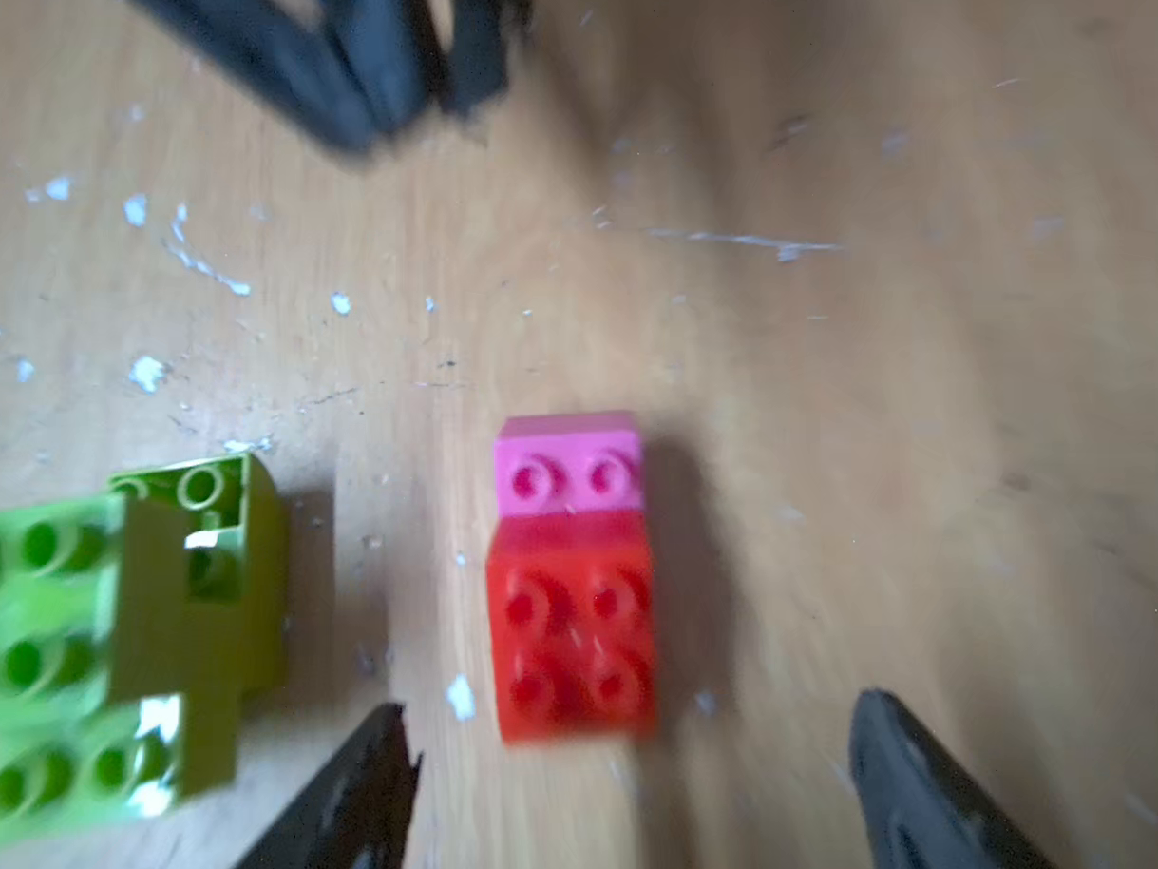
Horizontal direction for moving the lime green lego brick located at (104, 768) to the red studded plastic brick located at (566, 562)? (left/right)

Right

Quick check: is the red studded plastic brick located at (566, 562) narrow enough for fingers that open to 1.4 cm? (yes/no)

No

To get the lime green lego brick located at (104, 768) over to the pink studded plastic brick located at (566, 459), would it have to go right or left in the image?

Right

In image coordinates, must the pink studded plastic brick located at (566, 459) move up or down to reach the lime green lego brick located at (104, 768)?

Down

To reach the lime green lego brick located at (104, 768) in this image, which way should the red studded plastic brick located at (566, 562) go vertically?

Down

